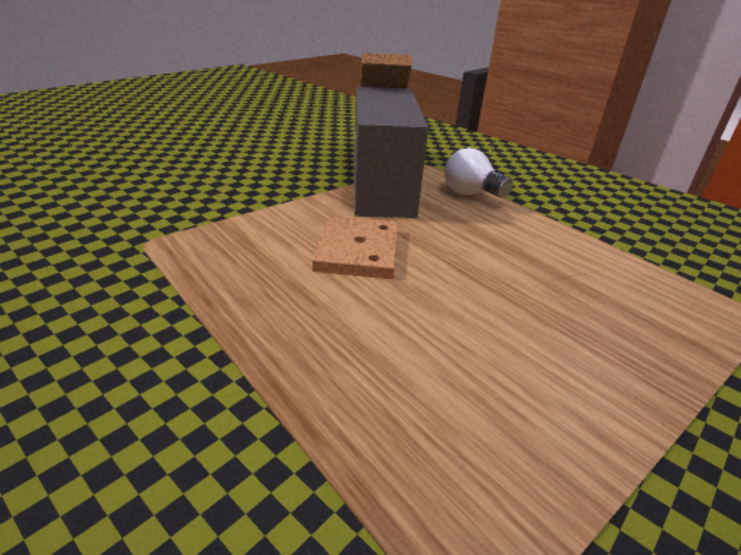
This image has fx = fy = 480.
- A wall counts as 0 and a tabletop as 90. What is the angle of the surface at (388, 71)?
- about 36 deg
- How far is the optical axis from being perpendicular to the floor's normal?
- about 34 deg
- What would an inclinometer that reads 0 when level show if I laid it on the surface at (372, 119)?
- about 1 deg
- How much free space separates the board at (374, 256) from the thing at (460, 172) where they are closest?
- about 76 mm
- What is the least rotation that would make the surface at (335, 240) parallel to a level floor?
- about 0 deg
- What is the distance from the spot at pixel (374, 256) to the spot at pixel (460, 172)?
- about 125 mm
